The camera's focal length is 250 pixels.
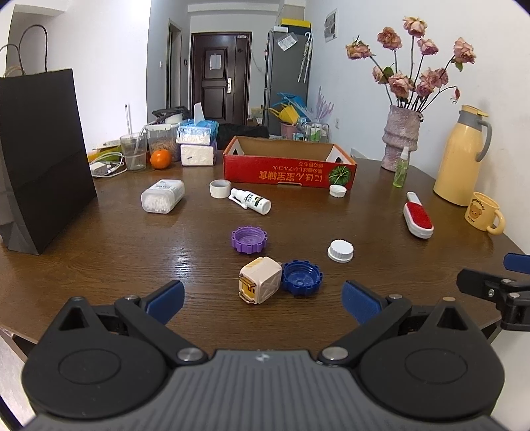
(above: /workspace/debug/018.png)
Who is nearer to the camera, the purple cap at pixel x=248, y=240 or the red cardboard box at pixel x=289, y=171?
The nearer to the camera, of the purple cap at pixel x=248, y=240 and the red cardboard box at pixel x=289, y=171, is the purple cap.
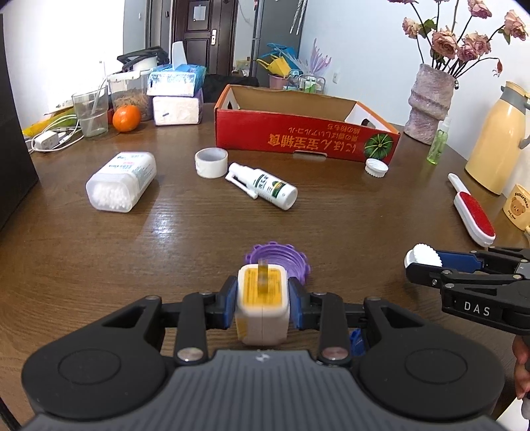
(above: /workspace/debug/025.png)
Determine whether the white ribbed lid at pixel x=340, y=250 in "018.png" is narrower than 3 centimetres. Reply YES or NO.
NO.
